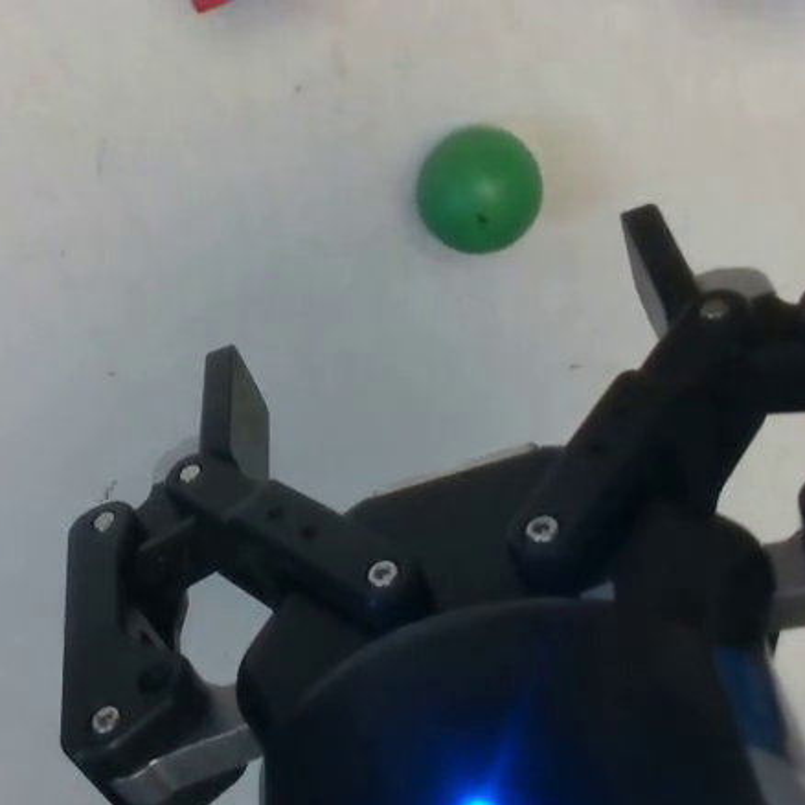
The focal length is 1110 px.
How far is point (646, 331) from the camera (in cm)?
45.6
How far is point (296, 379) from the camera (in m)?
0.49
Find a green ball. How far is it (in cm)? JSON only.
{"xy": [478, 186], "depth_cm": 38.3}
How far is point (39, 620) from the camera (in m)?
0.61
